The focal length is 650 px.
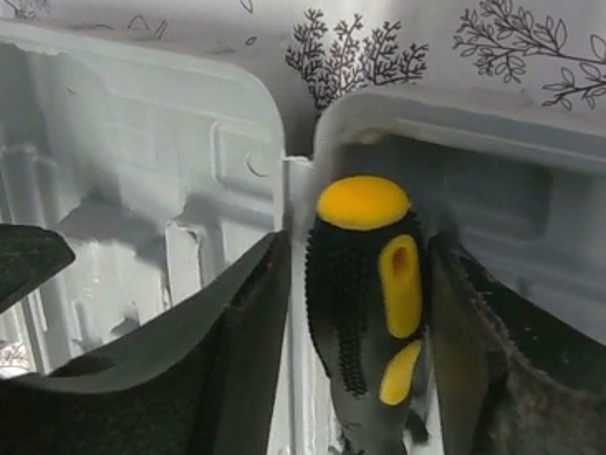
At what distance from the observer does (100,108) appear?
21.1 cm

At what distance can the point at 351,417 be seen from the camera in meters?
0.147

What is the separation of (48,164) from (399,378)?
15.8 cm

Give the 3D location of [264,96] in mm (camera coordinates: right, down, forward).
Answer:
(-9, -32, 155)

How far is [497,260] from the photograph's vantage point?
140 millimetres

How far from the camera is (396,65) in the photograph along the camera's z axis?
0.479ft

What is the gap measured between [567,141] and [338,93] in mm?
59

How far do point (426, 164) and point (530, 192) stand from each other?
0.025 m

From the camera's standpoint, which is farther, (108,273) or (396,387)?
(108,273)

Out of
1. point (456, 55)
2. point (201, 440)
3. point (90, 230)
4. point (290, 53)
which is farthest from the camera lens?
point (90, 230)

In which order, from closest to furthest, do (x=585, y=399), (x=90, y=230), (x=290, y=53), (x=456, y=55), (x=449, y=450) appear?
1. (x=585, y=399)
2. (x=449, y=450)
3. (x=456, y=55)
4. (x=290, y=53)
5. (x=90, y=230)

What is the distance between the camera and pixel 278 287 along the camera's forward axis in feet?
0.431

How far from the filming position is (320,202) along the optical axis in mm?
132

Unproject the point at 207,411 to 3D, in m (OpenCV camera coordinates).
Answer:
(-0.010, 0.020, 0.075)

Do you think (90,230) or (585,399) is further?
(90,230)

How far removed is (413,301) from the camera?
0.135 metres

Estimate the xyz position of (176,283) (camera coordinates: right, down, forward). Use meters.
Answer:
(-0.037, 0.016, 0.196)

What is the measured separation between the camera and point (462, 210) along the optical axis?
5.62 inches

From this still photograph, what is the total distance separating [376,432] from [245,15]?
0.348ft

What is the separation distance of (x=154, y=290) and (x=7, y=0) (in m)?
0.108

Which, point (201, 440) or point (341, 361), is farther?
point (341, 361)

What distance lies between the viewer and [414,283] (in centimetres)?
13.5
